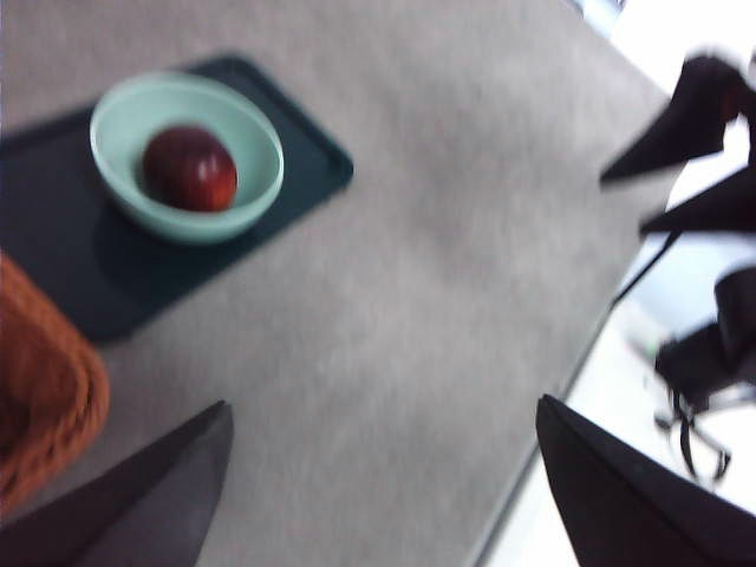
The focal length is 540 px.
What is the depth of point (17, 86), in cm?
40.0
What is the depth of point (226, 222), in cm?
34.5
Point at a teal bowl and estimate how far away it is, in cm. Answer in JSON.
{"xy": [143, 105], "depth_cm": 38.2}
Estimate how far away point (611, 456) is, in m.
0.09
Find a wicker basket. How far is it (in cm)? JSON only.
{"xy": [53, 378], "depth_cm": 27.0}
